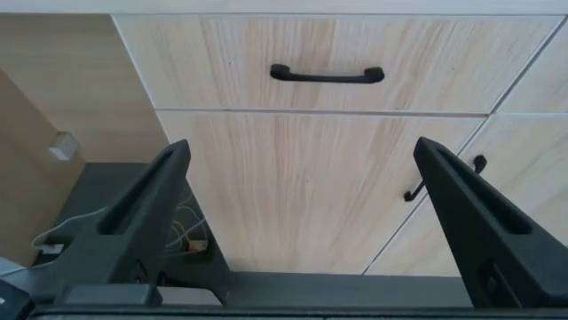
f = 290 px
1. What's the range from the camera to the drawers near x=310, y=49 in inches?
12.3 inches.
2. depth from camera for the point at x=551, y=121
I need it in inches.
17.4 inches.
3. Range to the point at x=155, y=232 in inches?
3.5 inches.
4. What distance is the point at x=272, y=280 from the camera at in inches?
39.7 inches.
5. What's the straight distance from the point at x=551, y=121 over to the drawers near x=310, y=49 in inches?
16.0 inches.
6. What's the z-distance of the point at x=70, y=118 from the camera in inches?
46.1 inches.
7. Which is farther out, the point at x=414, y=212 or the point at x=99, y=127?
The point at x=99, y=127.
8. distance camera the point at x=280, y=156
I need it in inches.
19.8 inches.
